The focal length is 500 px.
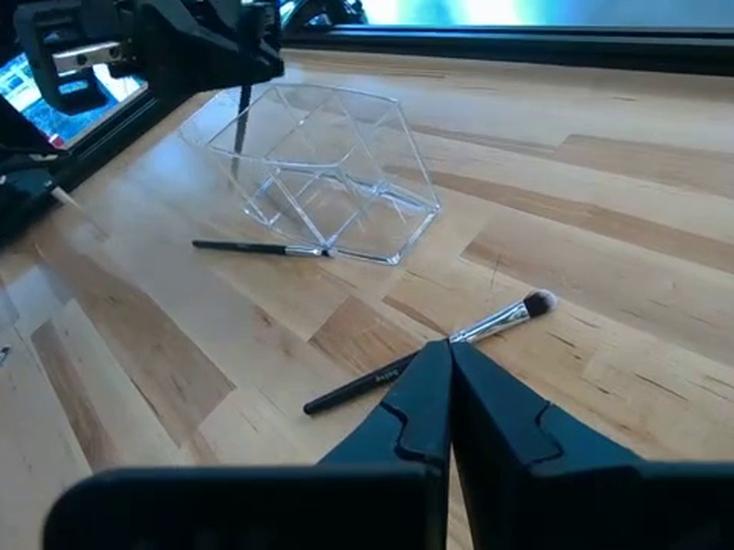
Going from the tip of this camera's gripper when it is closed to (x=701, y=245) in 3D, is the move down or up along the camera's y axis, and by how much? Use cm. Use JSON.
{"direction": "up", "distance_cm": 3.3}

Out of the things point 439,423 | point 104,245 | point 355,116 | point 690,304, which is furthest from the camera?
point 104,245

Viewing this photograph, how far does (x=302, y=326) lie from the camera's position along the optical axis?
0.981 feet

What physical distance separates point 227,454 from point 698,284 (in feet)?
0.795

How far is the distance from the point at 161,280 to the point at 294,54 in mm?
346

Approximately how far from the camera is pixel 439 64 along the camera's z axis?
1.437 feet

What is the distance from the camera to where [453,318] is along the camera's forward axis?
0.255 m

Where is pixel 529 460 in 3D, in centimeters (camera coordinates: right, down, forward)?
(2.0, 2.2, 5.8)

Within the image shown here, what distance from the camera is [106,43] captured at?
0.300 metres

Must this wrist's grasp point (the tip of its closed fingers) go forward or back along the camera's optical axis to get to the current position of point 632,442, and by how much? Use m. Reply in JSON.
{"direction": "forward", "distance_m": 0.072}

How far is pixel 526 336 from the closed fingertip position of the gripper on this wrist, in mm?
134

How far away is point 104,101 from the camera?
31.8 centimetres

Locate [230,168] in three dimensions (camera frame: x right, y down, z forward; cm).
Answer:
(-12.5, -9.8, 46.7)

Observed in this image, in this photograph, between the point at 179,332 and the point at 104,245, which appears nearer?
the point at 179,332

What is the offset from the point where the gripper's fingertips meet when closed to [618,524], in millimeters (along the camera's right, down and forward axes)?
(1, 1, -70)

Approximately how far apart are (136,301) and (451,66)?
32.3 centimetres

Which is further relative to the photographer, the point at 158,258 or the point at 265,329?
the point at 158,258

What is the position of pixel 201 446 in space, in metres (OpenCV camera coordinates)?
(-0.088, 0.092, 0.273)

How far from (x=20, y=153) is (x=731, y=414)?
0.718m

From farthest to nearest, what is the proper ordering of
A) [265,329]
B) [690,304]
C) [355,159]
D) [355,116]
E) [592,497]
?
1. [355,116]
2. [355,159]
3. [265,329]
4. [690,304]
5. [592,497]

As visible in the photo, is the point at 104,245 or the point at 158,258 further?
the point at 104,245

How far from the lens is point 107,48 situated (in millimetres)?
298

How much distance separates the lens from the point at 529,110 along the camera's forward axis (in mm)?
340

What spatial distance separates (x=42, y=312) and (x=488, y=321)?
39.5 cm

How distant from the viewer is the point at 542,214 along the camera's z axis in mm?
274

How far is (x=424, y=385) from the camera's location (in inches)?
3.17

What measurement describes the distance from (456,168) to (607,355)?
17.2 centimetres
